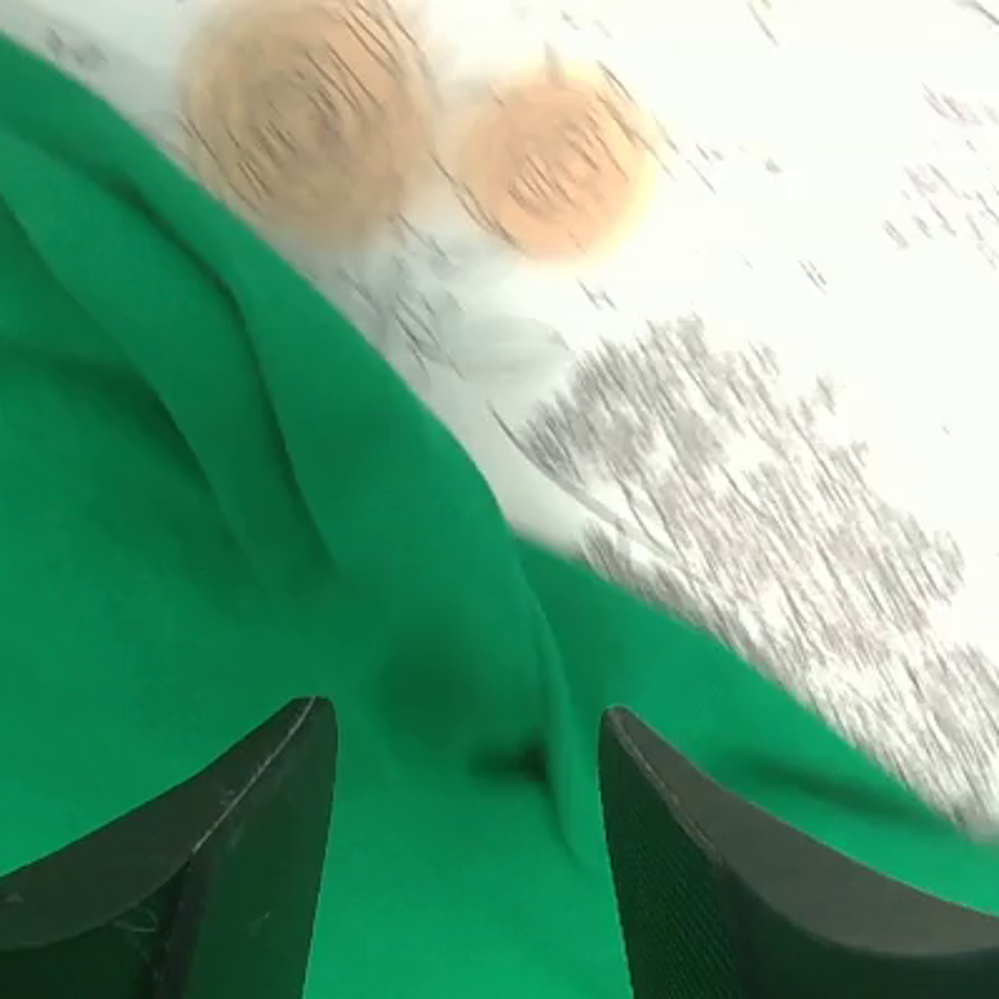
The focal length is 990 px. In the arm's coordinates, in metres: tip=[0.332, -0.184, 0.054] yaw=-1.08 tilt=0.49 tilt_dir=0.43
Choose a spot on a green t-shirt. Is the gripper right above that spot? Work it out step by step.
Green t-shirt: at (53, 489)
Spot straight below the gripper: (453, 641)
Offset right in the image ≈ -0.072 m
Offset up in the image ≈ 0.026 m
Image right, in the arm's axes = (cos(yaw), sin(yaw)) = (cos(-1.08), sin(-1.08)) = (0.471, -0.882)
Image up, in the arm's axes = (-sin(yaw), cos(yaw)) = (0.882, 0.471)
Move = offset right × image right + offset up × image up = -0.072 × (0.471, -0.882) + 0.026 × (0.882, 0.471) = (-0.011, 0.076) m
New position = tip + move = (0.332, -0.184) + (-0.011, 0.076) = (0.321, -0.108) m
Length of the move = √((-0.011)² + 0.076²) = 0.077 m
Lined up (within 0.02 m)? 0.077 ≥ 0.02, so no
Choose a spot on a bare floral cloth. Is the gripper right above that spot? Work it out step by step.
Bare floral cloth: at (850, 319)
Spot straight below the gripper: (453, 641)
Offset right in the image ≈ 0.069 m
Offset up in the image ≈ 0.056 m
Image right, in the arm's axes = (cos(yaw), sin(yaw)) = (cos(-1.08), sin(-1.08)) = (0.471, -0.882)
Image up, in the arm's axes = (-sin(yaw), cos(yaw)) = (0.882, 0.471)
Move = offset right × image right + offset up × image up = 0.069 × (0.471, -0.882) + 0.056 × (0.882, 0.471) = (0.082, -0.034) m
New position = tip + move = (0.332, -0.184) + (0.082, -0.034) = (0.414, -0.218) m
Length of the move = √(0.082² + (-0.034)²) = 0.089 m
Lined up (within 0.02 m)? 0.089 ≥ 0.02, so no
